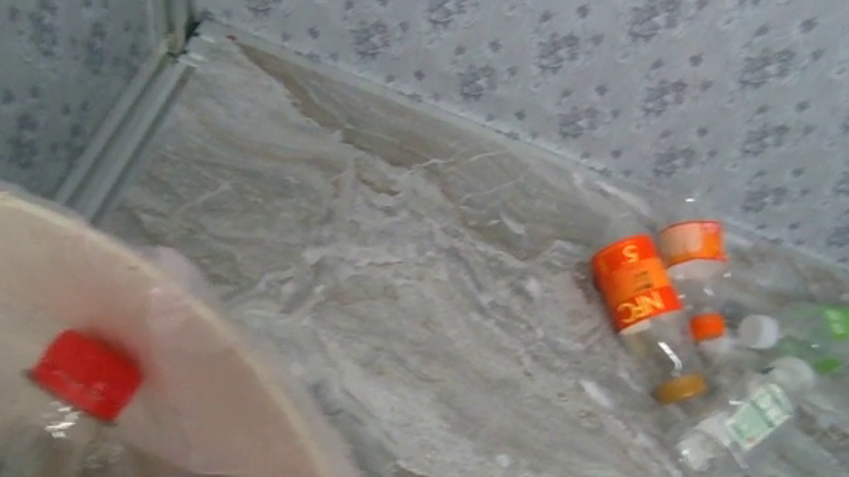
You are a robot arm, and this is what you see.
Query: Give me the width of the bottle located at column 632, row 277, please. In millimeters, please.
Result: 59 mm
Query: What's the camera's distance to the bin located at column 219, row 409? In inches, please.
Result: 6.6 in
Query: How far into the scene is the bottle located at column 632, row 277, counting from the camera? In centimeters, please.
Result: 54.0 cm
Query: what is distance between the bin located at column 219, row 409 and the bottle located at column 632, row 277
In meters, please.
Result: 0.454 m
